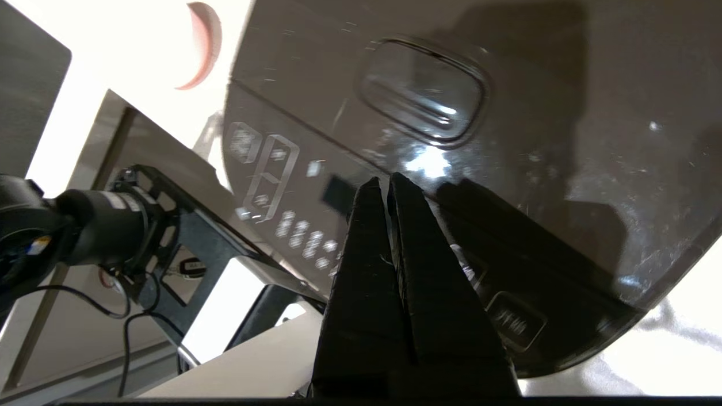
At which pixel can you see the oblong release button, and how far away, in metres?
(424, 92), 0.171 metres

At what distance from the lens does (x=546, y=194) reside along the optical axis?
15.2cm

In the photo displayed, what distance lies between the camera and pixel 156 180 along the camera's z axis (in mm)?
472

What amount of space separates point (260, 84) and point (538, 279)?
17.5 centimetres

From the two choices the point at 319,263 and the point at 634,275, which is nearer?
the point at 634,275

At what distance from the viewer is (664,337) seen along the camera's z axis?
0.28 meters

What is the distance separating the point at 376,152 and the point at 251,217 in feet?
0.28

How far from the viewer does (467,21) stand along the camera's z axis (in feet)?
0.53

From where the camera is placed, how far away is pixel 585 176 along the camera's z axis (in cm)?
14.6

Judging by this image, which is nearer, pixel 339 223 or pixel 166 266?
pixel 339 223

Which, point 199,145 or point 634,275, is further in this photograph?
point 199,145

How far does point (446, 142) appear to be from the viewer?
168 millimetres

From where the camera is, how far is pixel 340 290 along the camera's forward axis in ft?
0.28

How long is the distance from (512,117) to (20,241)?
424mm

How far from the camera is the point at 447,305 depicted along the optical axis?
0.257 feet

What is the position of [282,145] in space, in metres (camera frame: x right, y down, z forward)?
(-0.044, -0.031, 0.205)

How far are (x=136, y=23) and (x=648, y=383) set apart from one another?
717mm

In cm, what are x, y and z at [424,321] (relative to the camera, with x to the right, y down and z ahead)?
(1.3, 2.4, 7.4)
